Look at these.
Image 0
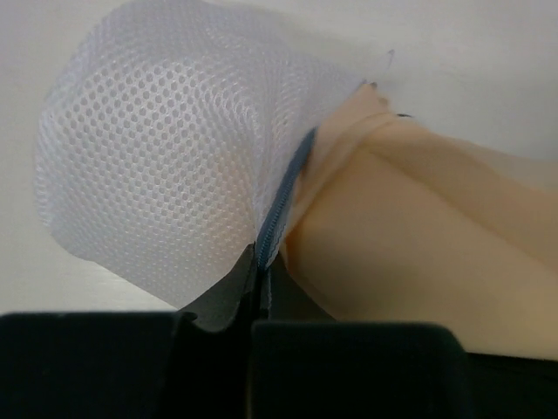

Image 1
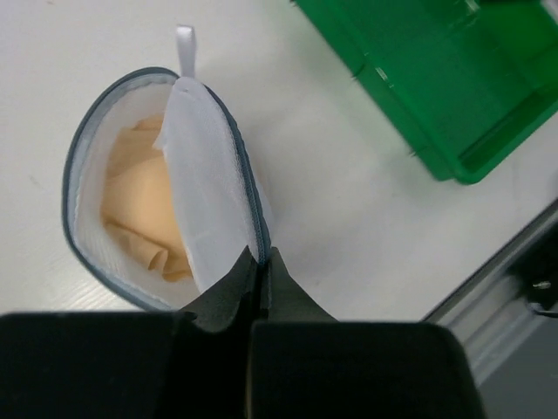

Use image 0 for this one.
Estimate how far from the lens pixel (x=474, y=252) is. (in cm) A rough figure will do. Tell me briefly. I'd estimate 14 centimetres.
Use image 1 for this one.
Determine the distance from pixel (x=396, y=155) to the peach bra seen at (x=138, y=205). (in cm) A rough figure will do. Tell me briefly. Somewhere around 31 centimetres.
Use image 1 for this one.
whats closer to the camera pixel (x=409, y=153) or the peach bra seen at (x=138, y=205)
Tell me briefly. The peach bra seen at (x=138, y=205).
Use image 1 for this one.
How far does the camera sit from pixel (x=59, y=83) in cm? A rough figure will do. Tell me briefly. It's 38 centimetres away.
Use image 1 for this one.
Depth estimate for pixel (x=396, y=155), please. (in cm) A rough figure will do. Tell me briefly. Approximately 43 centimetres.
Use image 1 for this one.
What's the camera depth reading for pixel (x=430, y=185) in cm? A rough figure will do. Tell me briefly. That's 43 centimetres.
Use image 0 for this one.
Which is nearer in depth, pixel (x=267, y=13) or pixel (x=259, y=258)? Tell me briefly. The closer one is pixel (x=259, y=258).
